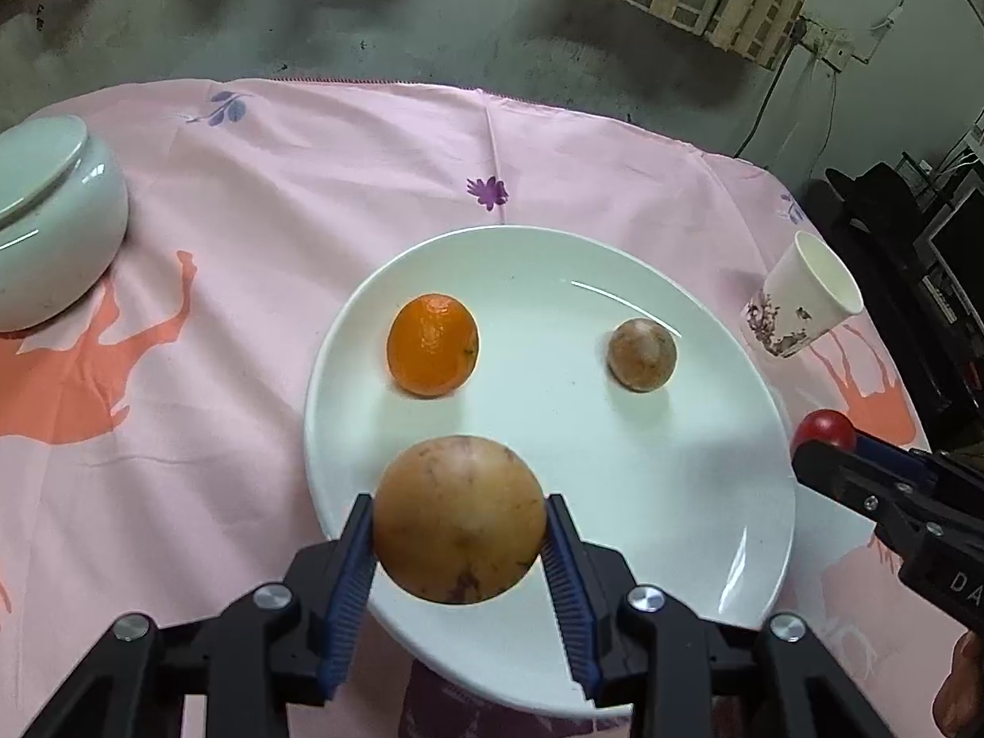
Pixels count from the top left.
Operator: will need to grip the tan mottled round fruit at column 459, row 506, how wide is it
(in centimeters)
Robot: 3.9 cm
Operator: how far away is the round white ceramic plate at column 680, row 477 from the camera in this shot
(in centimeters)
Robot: 24.2 cm
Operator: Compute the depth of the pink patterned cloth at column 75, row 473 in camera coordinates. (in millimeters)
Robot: 174 mm
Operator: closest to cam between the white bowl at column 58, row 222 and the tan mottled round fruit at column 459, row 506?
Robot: the tan mottled round fruit
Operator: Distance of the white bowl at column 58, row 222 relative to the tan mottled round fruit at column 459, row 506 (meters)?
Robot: 0.245 m
